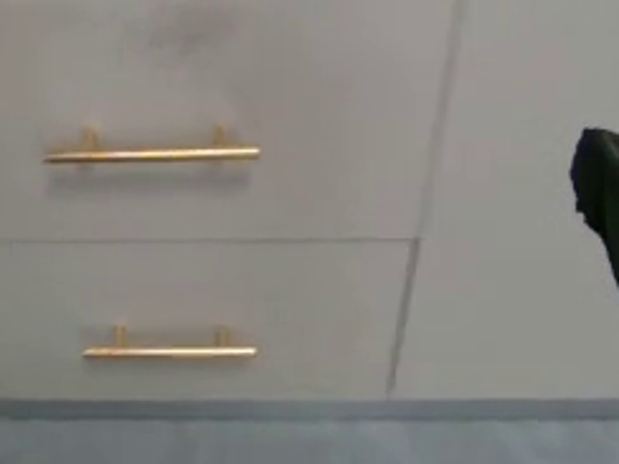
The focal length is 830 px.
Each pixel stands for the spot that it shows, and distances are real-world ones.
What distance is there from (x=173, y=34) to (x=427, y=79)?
0.167 metres

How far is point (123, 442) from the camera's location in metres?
0.860

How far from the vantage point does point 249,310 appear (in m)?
0.712

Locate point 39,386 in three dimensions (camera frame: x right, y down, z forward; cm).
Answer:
(-25.6, 14.6, 77.9)

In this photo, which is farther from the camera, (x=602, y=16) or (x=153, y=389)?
(x=153, y=389)

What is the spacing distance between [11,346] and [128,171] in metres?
0.244

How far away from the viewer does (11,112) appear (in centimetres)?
55.4

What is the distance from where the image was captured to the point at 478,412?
917 millimetres

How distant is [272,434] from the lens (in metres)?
0.886

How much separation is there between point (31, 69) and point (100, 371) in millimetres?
334

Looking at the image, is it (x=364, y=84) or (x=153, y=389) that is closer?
(x=364, y=84)

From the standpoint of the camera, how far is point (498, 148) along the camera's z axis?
0.597 m

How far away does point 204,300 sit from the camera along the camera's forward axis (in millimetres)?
702

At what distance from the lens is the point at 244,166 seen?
1.963ft

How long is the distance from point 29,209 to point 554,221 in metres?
0.395

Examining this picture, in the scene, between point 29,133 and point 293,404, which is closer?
point 29,133

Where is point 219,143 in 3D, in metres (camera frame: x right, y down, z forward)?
(-0.064, -0.062, 0.581)

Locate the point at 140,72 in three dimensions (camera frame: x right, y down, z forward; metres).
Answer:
(-0.111, -0.105, 0.535)

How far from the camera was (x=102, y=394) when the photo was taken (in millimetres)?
789

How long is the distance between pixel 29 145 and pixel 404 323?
1.135 feet
